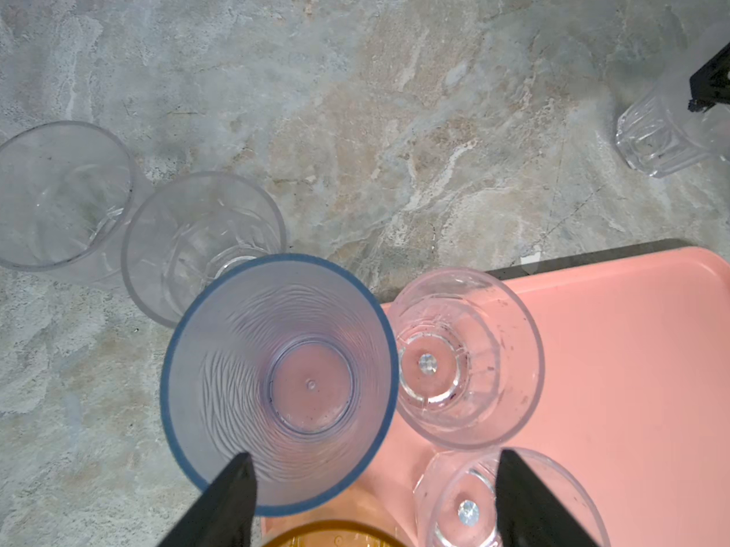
| forward gap from fingertips along the gripper's axis to the tray near (x=671, y=416) (centimetres) | 13.5 |
| TCP lateral offset to the tray near (x=671, y=416) (centimetres) | right: 21.3 |
